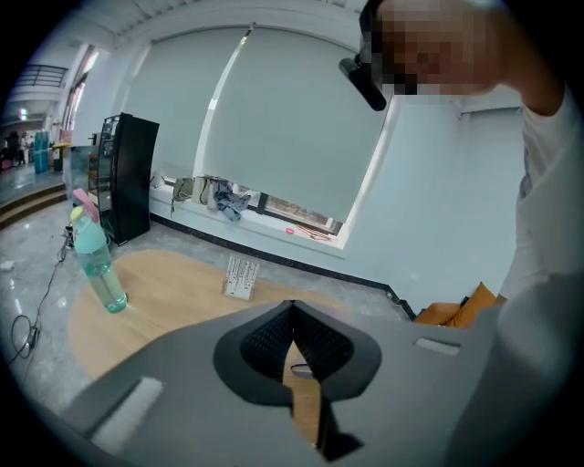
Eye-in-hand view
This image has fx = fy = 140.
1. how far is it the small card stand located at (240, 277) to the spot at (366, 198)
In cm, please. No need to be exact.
130
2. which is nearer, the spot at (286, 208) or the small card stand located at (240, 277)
small card stand located at (240, 277)
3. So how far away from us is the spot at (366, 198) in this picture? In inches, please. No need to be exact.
48
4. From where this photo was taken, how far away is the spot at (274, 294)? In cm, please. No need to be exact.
49
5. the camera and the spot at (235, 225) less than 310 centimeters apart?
yes
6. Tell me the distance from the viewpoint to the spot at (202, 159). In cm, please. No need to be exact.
127
